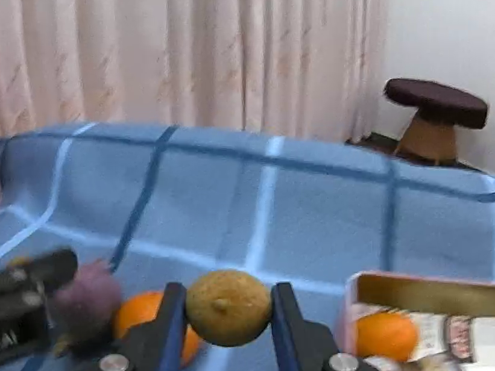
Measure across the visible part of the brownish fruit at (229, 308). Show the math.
Physical size ≈ 2.5 cm
Opposite edges: (229, 270), (229, 347)
Apparent size = 347 - 270 = 77 px
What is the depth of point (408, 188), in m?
0.283
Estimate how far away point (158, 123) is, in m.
1.251
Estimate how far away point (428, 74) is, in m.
2.092
